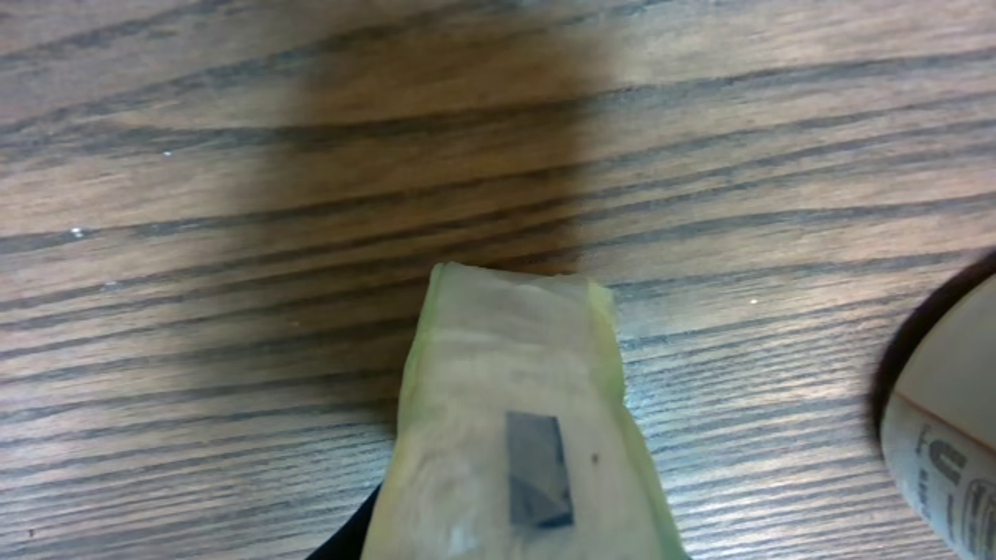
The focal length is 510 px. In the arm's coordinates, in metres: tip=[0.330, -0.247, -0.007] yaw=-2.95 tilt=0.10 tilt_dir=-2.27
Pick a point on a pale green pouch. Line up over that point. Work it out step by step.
Pale green pouch: pixel (523, 481)
Spot straight below the gripper: (493, 453)
Gap right in the picture ≈ 0.002 m
Gap up in the picture ≈ 0.024 m (measured in the arm's xy plane; from this camera angle, the point appears below the landing spot)
Picture right, in the arm's axes = (cos(yaw), sin(yaw)) = (cos(-2.95), sin(-2.95)) = (-0.982, -0.190)
Picture up, in the arm's axes = (-sin(yaw), cos(yaw)) = (0.190, -0.982)
Move = gap right × picture right + gap up × picture up = 0.002 × (-0.982, -0.190) + 0.024 × (0.190, -0.982) = (0.003, -0.024) m
New position = tip + move = (0.330, -0.247) + (0.003, -0.024) = (0.333, -0.271) m
Length of the move = √(0.003² + (-0.024)²) = 0.024 m
Lined up to begin with (within 0.02 m)? 0.024 ≥ 0.02, so no
